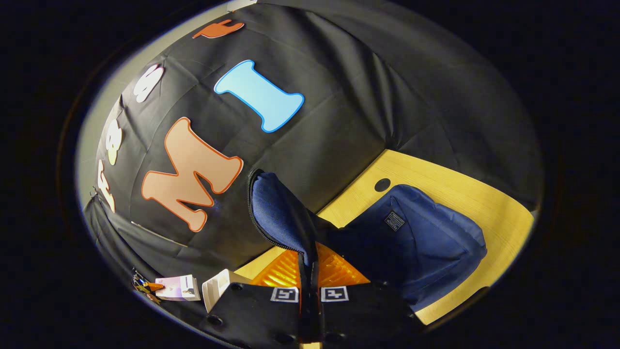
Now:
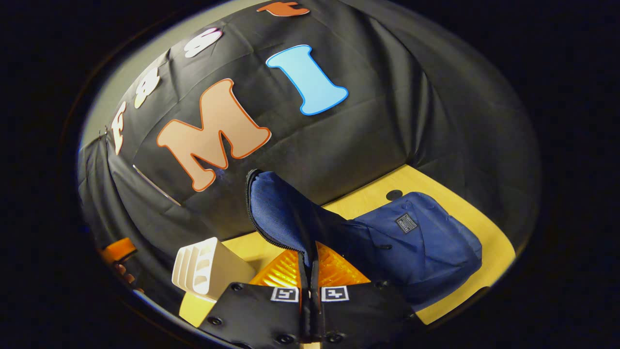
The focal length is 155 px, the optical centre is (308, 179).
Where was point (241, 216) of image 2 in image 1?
[244, 244]
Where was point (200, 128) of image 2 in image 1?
[175, 173]
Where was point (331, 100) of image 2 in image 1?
[289, 110]
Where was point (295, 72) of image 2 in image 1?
[245, 92]
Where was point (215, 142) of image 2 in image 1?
[194, 184]
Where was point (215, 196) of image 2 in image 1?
[214, 232]
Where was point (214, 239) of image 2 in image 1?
[226, 271]
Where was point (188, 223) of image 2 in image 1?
[200, 260]
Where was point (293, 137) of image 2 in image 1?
[265, 158]
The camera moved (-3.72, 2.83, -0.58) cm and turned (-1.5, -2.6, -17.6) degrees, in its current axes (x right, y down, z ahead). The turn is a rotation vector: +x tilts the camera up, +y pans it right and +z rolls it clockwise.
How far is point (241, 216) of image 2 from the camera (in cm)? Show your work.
Match in image 1: (244, 244)
Lens distortion: too large to triangulate
Estimated depth ~ 61.6 cm
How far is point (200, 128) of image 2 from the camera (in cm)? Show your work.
Match in image 1: (175, 173)
Lens distortion: too large to triangulate
Estimated depth ~ 40.1 cm
